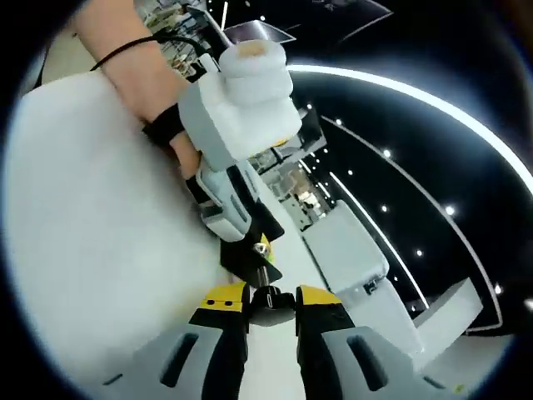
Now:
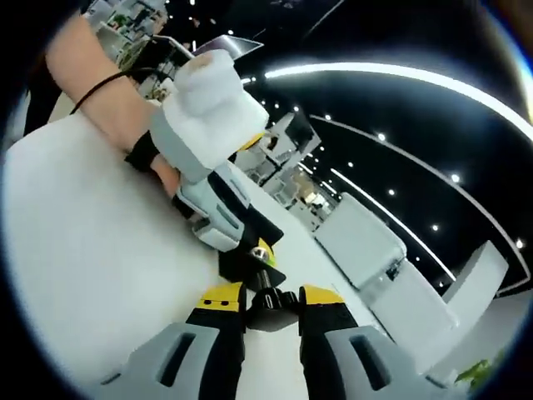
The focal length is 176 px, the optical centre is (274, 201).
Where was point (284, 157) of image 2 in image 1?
[287, 152]
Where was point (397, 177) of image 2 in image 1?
[393, 196]
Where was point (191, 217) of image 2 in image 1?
[203, 202]
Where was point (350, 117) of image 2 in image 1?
[359, 127]
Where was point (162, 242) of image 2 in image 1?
[169, 226]
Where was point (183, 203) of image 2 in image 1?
[200, 188]
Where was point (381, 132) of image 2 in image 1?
[387, 148]
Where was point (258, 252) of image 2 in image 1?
[261, 247]
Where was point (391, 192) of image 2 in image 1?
[383, 208]
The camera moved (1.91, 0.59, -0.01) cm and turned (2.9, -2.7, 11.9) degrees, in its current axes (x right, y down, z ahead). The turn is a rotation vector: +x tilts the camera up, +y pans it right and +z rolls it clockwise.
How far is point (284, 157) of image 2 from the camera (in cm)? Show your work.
In image 1: (287, 152)
Lens distortion: small
Corrected for the turn = (287, 152) rotated by (-2.9, 2.7, -11.9) degrees = (286, 159)
Parallax in x = 286 - 284 = 2 px, too small to triangulate
Depth ≈ 218.1 cm
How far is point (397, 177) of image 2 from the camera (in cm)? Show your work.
In image 1: (393, 196)
Lens distortion: too large to triangulate
Depth ≈ 341.8 cm
